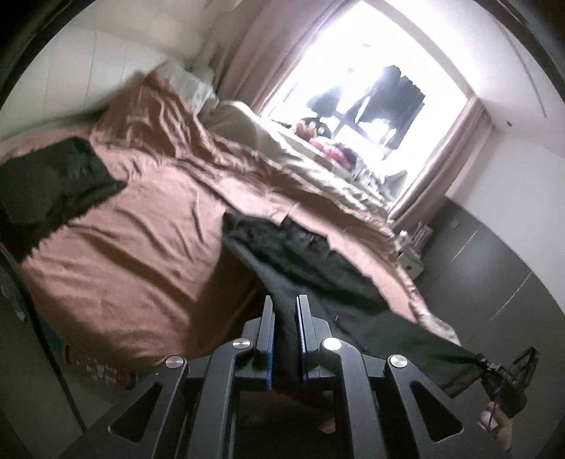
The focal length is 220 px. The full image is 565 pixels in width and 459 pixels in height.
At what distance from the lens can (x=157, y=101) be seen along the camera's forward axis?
652mm

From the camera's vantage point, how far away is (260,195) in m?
0.83

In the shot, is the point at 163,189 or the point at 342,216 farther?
the point at 342,216

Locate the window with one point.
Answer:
(357,81)

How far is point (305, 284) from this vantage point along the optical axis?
182 millimetres

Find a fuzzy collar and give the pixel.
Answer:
(254, 229)

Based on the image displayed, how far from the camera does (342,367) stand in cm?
6.1

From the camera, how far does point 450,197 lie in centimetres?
170.8

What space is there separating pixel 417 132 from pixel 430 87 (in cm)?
61.4

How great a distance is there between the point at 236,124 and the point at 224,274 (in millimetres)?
973

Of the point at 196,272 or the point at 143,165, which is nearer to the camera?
the point at 196,272

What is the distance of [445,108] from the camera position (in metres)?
1.50

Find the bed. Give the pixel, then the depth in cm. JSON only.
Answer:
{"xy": [141, 240], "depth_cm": 32.5}

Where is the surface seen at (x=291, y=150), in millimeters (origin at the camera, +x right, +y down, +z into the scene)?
(48, -588, 1275)

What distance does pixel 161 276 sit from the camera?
300 mm

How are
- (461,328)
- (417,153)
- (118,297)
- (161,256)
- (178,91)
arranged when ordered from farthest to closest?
(417,153)
(461,328)
(178,91)
(161,256)
(118,297)

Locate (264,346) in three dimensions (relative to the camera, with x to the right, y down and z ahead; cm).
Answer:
(-0.7, 3.8, 7.5)

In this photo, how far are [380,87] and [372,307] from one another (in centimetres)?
230.4

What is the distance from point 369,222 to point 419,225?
3.538 feet

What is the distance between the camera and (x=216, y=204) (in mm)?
587
